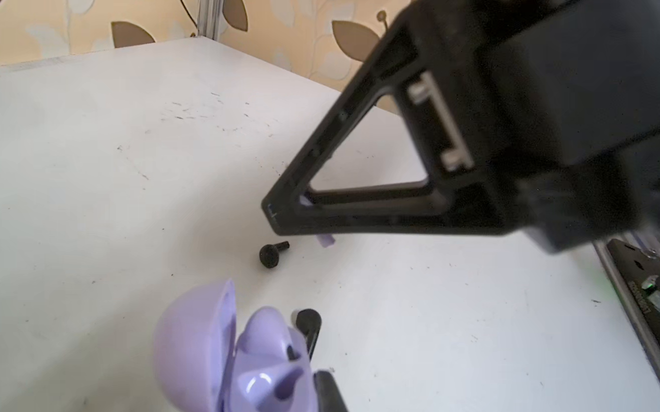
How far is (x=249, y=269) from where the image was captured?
9.47 inches

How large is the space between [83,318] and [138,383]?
1.99 inches

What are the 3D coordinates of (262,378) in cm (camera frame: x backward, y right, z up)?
(-7.8, -1.6, -3.8)

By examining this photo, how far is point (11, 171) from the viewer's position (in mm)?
231

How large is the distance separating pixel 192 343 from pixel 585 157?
0.090 meters

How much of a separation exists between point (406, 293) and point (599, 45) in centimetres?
22.8

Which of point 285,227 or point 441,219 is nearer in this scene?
point 441,219

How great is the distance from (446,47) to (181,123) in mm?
355

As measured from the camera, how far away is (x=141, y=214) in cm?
24.5

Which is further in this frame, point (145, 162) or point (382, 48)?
point (145, 162)

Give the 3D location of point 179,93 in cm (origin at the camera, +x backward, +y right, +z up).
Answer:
(-43.2, -20.9, 14.6)

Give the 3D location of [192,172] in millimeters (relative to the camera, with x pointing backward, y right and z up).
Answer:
(-306, -133, 30)

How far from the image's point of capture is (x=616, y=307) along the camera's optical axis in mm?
363

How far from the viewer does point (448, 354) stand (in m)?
0.248

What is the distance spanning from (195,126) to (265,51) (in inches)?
16.13

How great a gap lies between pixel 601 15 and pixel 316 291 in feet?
0.686

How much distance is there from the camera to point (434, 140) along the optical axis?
4.12 inches

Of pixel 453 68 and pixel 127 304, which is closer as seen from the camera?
pixel 453 68

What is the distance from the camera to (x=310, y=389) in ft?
0.252

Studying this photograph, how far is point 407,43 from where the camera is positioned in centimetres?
9.4

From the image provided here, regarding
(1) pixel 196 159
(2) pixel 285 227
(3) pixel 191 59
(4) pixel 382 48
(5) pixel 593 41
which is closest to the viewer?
(5) pixel 593 41

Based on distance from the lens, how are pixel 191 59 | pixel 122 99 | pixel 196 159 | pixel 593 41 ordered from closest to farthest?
pixel 593 41 < pixel 196 159 < pixel 122 99 < pixel 191 59

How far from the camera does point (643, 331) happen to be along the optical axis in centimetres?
34.2
